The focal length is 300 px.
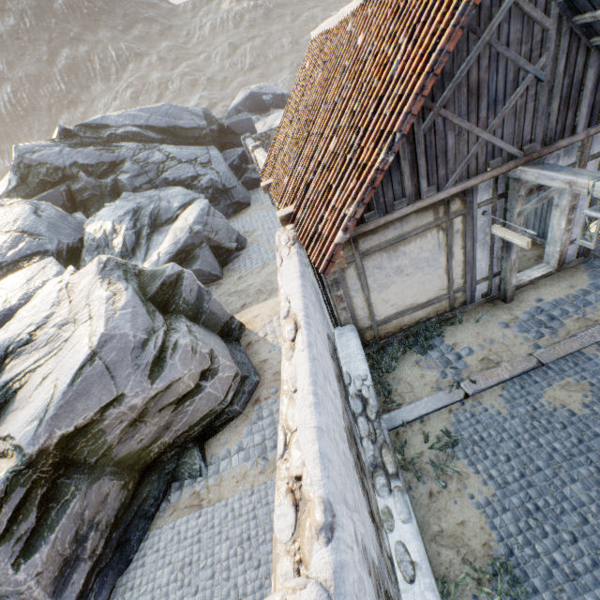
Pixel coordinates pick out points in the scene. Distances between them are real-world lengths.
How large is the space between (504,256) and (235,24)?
297ft

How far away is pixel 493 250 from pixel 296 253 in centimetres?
408

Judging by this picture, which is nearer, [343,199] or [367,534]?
[367,534]

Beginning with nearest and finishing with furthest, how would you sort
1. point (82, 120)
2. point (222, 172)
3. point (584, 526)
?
1. point (584, 526)
2. point (222, 172)
3. point (82, 120)

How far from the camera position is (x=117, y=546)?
16.6 ft

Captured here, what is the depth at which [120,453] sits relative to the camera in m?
5.19

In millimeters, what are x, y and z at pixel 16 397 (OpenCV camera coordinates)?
(-5184, 1774, 5484)

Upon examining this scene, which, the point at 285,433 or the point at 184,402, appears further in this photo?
the point at 184,402

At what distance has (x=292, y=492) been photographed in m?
2.16

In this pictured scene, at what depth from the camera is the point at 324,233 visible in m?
4.69

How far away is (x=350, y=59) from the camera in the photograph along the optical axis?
5605mm

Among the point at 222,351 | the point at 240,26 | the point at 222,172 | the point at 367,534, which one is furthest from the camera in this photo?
the point at 240,26

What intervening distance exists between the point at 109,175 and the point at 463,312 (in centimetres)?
1927

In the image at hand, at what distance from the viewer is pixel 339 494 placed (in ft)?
7.47

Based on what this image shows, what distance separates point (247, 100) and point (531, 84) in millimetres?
28697

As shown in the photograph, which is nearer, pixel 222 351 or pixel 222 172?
pixel 222 351

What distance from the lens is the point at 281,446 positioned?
97.9 inches

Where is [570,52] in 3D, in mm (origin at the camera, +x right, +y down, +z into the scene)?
(3754, -3429, 4164)

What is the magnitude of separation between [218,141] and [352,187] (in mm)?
20659

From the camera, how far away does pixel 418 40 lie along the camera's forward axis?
368 centimetres

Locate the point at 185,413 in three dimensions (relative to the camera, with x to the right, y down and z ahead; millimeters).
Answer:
(-2204, 2186, 5758)

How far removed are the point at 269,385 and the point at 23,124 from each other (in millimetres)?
87346

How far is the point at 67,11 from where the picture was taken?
68.4 meters
